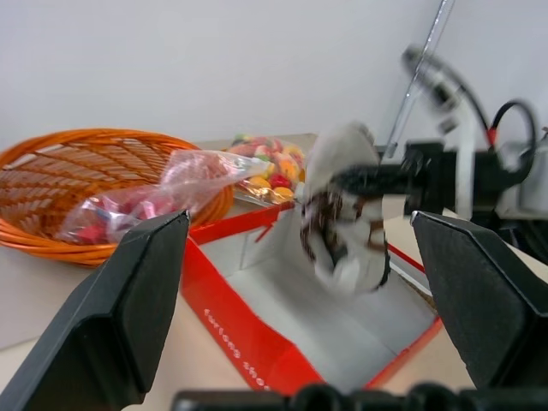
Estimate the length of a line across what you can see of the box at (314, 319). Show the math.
Actual span ≈ 19.0 cm
Endpoints: (223, 221), (376, 385)
Span in the image = √((376 - 223)² + (385 - 221)²) = 224 px
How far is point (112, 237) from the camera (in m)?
0.31
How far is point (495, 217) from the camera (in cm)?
23.3
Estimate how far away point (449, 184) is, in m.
0.23
